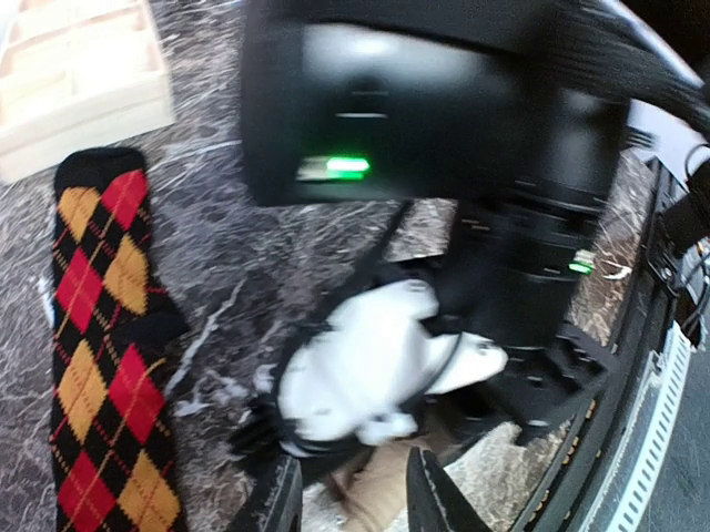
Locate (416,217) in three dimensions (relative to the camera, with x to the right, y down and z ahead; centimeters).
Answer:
(5.5, -3.8, 29.0)

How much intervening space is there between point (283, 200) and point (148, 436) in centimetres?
17.7

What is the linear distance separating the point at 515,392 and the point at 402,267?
0.065 metres

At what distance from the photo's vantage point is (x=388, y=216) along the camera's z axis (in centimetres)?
28.4

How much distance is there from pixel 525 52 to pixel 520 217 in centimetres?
5.5

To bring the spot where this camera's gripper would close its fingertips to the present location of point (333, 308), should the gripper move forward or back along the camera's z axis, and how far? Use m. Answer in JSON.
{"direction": "forward", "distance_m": 0.037}

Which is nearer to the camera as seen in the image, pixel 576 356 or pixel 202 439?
pixel 576 356

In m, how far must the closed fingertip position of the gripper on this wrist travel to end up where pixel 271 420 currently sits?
0.034

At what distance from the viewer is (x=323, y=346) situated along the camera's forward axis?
4.71 inches

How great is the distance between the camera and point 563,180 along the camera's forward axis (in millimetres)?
95

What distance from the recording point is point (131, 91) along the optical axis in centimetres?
23.1

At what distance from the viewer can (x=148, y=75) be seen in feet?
0.759

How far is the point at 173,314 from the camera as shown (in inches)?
8.21

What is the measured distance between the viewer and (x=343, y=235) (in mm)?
268

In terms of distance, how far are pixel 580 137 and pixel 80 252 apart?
274mm

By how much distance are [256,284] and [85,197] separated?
0.143 m

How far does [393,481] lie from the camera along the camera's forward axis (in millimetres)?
162

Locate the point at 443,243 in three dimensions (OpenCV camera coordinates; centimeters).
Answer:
(7.5, -1.9, 28.4)

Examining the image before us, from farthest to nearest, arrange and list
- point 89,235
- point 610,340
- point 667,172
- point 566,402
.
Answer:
point 667,172
point 610,340
point 89,235
point 566,402

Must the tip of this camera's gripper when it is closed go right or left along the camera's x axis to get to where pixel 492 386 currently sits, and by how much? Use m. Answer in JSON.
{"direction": "right", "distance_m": 0.045}

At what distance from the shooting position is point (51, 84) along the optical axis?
0.250 m

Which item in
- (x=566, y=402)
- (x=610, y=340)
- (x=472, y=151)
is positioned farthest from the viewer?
(x=610, y=340)

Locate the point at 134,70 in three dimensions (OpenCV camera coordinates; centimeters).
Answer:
(-19.9, -18.6, 28.8)

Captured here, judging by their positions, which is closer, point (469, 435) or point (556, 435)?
point (469, 435)

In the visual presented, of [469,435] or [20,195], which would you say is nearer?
[469,435]

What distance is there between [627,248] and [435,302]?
0.353 meters

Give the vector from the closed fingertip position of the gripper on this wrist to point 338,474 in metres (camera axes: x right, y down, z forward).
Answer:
(-0.006, 0.058, 0.092)
